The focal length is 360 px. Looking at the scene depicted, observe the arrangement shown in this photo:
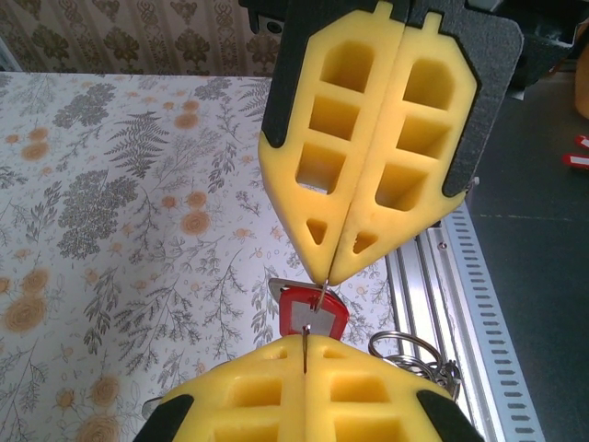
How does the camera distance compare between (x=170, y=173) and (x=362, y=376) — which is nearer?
(x=362, y=376)

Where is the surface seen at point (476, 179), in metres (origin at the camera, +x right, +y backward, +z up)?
(0.274, -0.546, 0.065)

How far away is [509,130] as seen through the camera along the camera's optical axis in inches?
24.41

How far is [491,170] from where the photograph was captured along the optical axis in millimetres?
564

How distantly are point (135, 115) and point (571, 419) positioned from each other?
0.73m

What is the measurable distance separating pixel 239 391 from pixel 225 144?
0.55 m

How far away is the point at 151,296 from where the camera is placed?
1.409ft

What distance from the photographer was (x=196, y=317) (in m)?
0.42

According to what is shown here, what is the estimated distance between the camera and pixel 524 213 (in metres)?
0.52

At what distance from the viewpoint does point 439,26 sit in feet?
0.27

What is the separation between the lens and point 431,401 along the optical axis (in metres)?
0.06

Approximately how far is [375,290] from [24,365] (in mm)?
399

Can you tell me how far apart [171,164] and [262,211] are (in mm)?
171

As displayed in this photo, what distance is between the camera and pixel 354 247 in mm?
91

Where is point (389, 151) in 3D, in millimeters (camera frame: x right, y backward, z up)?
(22, -86, 17)

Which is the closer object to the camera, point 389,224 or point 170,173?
point 389,224

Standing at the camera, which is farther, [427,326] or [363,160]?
[427,326]
